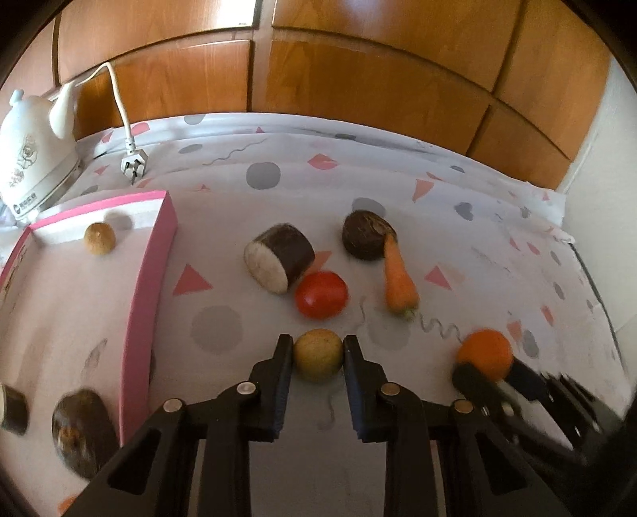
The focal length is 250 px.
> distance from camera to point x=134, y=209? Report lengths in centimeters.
14.4 cm
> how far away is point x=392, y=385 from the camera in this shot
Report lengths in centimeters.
7.6 cm
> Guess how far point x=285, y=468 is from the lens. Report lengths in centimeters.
8.9 cm
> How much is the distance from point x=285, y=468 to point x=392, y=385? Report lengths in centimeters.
6.8 cm
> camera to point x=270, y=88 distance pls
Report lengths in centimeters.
26.4 cm
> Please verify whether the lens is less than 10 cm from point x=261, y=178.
Nope
